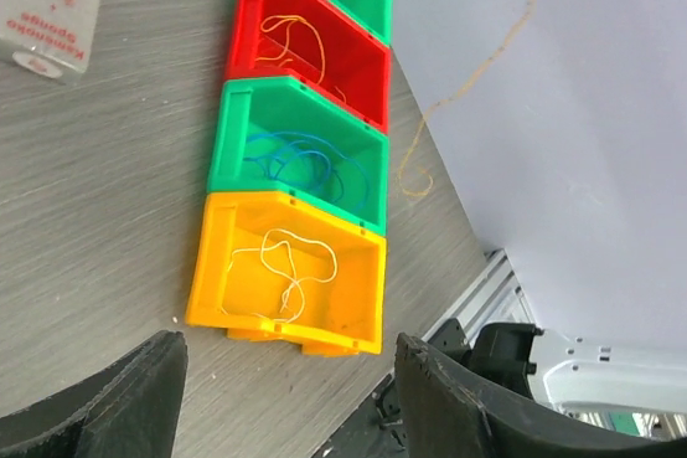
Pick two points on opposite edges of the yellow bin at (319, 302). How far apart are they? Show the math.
Physical size ≈ 12.2 cm
Edge pixels: (282, 339), (306, 204)
Apparent size = √((306 − 282)² + (339 − 204)²) = 137 px
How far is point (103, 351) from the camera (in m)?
0.38
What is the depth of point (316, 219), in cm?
44.5
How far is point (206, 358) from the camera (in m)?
0.44
